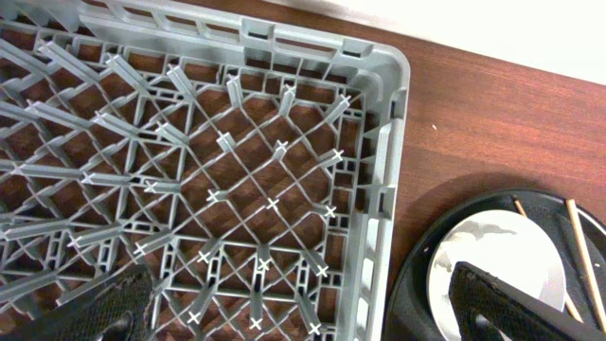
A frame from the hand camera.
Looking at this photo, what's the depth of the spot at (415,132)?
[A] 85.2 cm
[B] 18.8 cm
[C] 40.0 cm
[C] 40.0 cm
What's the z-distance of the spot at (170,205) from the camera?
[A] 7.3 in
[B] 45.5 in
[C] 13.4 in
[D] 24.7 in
[C] 13.4 in
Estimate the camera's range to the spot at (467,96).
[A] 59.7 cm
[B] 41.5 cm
[B] 41.5 cm
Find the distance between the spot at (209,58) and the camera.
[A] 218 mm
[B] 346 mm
[B] 346 mm
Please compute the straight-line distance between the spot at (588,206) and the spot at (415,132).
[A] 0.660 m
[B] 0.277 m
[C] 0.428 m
[B] 0.277 m
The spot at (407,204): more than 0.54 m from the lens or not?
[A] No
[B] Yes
[A] No
